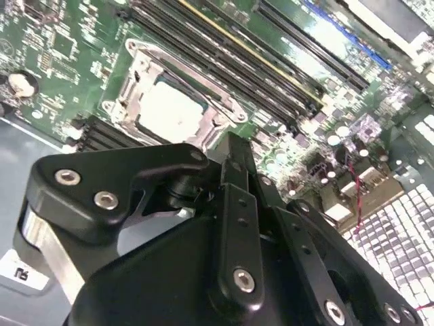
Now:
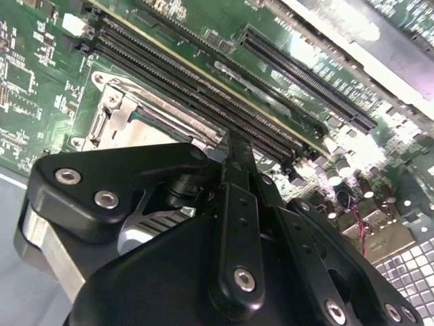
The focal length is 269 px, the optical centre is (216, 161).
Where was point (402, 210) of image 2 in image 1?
[393, 168]
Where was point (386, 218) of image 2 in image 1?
[380, 175]
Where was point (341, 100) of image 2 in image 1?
[338, 62]
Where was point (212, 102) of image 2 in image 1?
[228, 67]
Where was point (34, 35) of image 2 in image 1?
[80, 7]
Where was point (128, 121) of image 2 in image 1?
[154, 84]
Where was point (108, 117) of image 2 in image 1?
[136, 81]
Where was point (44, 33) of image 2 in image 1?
[88, 5]
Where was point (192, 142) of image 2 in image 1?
[209, 104]
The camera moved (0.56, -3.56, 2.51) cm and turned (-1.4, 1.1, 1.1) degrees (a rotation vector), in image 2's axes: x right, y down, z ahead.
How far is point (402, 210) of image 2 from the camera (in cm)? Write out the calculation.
Match in image 1: (393, 168)
Lens distortion: small
With the camera's turn undone = (393, 168) rotated by (1.4, -1.1, -1.1) degrees = (386, 158)
Parallax in y = 158 - 210 = -52 px
Pixels from centre = 158 - 161 = -3 px
Depth = (focal length × move down - pixels from centre × move ahead) / parallax = (269 × (-3.56) - (-3) × 2.51) / (-52) = (-957.64 - (-7.53)) / (-52) = -950.11 / (-52) = 18.3 cm
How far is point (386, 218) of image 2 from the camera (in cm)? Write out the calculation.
Match in image 1: (380, 175)
Lens distortion: small
With the camera's turn undone = (380, 175) rotated by (1.4, -1.1, -1.1) degrees = (373, 165)
Parallax in y = 165 - 218 = -53 px
Pixels from centre = 165 - 161 = 4 px
Depth = (focal length × move down - pixels from centre × move ahead) / parallax = (269 × (-3.56) - 4 × 2.51) / (-53) = (-957.64 - 10.04) / (-53) = -967.68 / (-53) = 18.3 cm
